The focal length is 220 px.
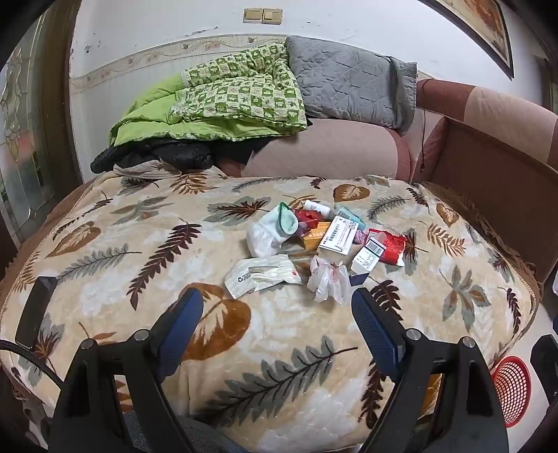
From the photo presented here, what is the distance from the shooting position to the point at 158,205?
1.571ft

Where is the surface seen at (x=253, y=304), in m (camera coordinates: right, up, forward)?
(-0.033, -0.097, 0.276)

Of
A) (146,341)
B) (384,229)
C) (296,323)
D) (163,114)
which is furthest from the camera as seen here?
(163,114)

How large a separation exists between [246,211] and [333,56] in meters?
0.721

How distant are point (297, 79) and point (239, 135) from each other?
12.67 inches

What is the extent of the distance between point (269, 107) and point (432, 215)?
0.609 meters

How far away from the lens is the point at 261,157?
684mm

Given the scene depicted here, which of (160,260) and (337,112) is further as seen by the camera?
(337,112)

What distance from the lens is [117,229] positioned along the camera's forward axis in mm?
380

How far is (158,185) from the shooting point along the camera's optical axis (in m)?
0.562

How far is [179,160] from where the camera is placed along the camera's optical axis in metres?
0.580

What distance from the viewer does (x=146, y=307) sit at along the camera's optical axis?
0.243 metres

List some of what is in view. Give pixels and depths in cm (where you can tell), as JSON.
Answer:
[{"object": "red mesh basket", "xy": [513, 390]}, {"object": "crumpled clear wrapper", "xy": [328, 279]}, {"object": "leaf-patterned beige blanket", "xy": [140, 244], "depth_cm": 34.7}]

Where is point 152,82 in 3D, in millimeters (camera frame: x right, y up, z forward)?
(-583, 696, 685)

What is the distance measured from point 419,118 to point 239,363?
1090 mm

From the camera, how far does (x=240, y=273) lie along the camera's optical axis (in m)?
0.273

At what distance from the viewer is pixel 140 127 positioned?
0.527 m

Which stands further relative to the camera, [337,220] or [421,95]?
[421,95]
